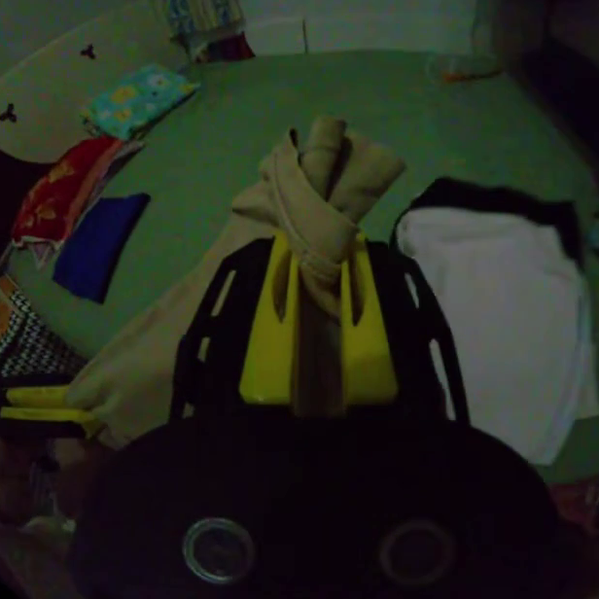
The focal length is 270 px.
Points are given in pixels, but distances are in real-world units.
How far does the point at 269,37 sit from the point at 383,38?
30.78 inches

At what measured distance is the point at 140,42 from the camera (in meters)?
1.153

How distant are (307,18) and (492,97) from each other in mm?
1288

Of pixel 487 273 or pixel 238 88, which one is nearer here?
pixel 487 273

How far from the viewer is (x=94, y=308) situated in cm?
71.1

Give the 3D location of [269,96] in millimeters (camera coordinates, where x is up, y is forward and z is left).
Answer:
(914, 1028, 160)

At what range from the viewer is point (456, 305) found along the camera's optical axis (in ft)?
1.071

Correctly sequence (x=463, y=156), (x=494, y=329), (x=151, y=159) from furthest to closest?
(x=151, y=159)
(x=463, y=156)
(x=494, y=329)

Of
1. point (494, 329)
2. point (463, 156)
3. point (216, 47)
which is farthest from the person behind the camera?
point (216, 47)

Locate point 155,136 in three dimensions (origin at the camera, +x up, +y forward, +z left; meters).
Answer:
(0.755, 1.092, 0.740)

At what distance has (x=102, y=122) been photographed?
991 mm

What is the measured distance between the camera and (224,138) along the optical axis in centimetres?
91.8

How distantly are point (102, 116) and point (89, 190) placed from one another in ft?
1.521

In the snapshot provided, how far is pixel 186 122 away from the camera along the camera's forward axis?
1081mm

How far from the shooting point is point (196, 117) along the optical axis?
3.544 feet

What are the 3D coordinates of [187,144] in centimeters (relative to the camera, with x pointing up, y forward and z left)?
(61.3, 96.3, 48.4)

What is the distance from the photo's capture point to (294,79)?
1086 mm

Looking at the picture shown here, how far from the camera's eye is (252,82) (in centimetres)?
116.7

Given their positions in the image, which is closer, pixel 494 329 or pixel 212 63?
pixel 494 329

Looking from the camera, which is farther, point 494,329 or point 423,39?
point 423,39

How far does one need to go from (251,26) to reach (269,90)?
871 millimetres

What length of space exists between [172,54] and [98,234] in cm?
172.6

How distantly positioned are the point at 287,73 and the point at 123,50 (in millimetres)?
1201
